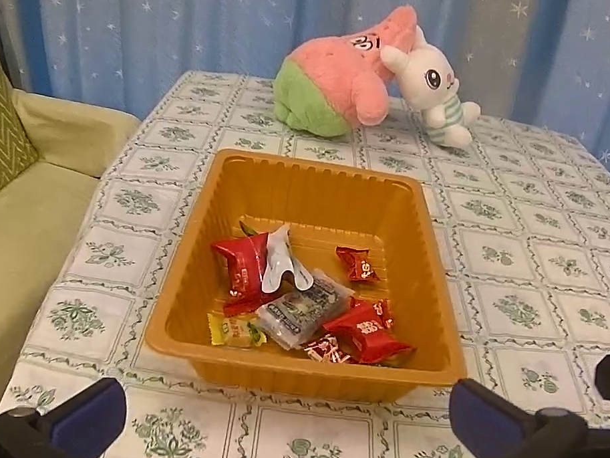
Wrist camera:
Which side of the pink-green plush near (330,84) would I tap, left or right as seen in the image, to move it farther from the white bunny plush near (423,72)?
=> right
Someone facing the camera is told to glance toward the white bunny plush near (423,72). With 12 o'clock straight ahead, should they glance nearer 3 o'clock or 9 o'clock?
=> 9 o'clock
